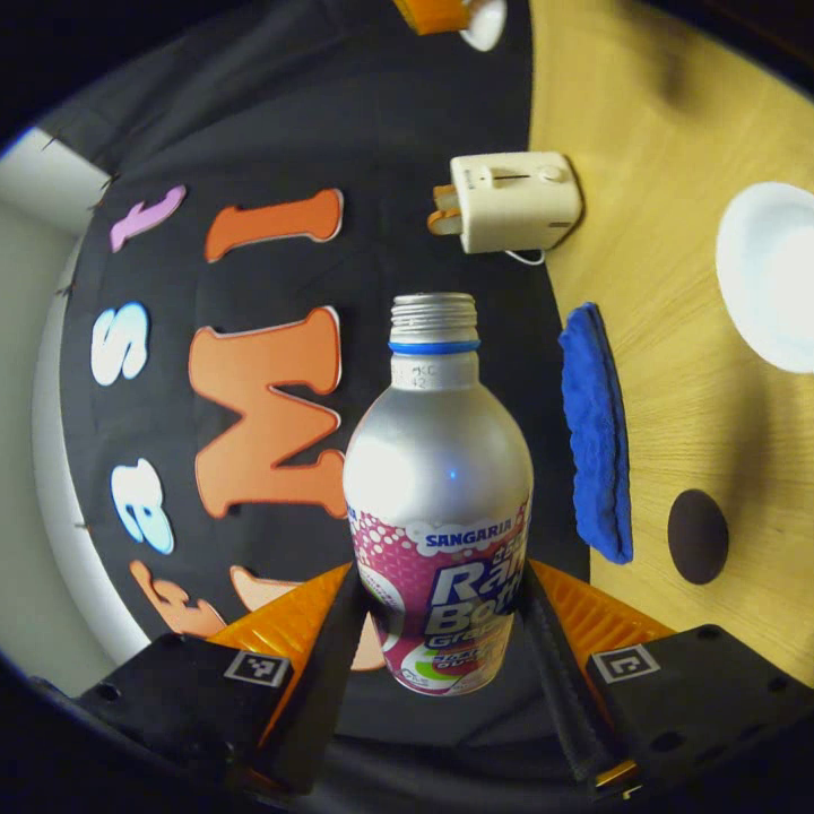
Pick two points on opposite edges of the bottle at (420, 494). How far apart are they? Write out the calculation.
Actual size ≈ 5.5 cm
Edge pixels: (345, 494), (530, 494)
Size in pixels = 530 - 345 = 185 px
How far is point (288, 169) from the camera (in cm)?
52.0
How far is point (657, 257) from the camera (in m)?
0.241
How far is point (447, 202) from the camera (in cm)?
42.2
